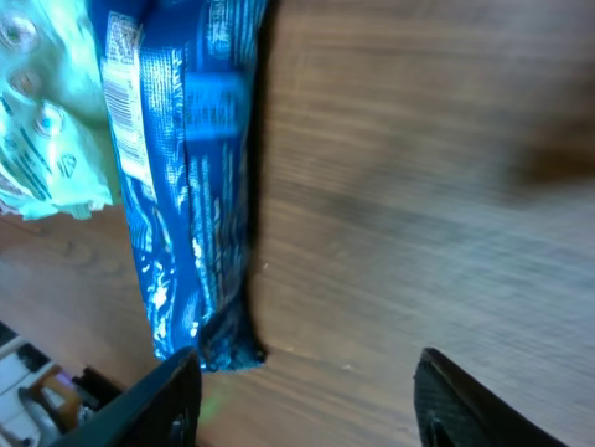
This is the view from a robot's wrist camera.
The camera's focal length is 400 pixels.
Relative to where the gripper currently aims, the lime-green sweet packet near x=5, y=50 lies 105 millimetres to the left and 68 millimetres up.
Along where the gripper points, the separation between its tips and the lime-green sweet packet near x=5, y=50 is 78 millimetres.
